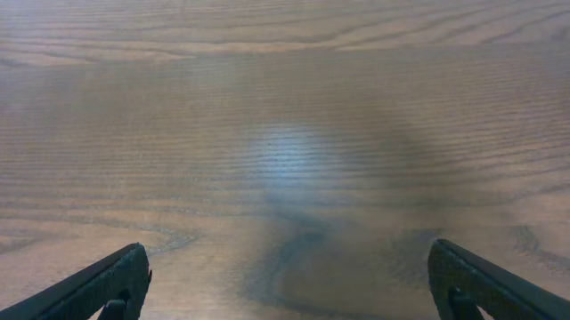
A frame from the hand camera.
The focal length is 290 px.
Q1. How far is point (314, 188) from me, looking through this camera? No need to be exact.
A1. 21 cm

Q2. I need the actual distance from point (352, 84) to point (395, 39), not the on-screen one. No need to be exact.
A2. 8 cm

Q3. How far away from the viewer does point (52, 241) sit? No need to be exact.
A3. 20 cm

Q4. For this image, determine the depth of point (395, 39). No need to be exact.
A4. 29 cm

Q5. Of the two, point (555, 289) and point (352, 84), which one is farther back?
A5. Point (352, 84)

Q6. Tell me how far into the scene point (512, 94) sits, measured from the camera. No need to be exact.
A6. 24 cm

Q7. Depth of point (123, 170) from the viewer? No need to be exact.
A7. 22 cm

